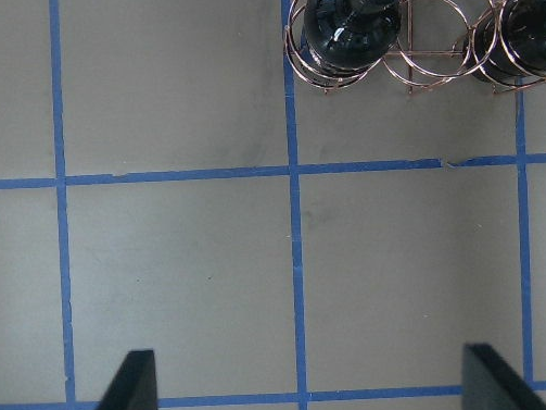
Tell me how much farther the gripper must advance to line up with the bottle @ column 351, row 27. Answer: 7.5 in
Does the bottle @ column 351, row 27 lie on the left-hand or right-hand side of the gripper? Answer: right
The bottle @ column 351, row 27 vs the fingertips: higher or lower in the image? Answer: higher
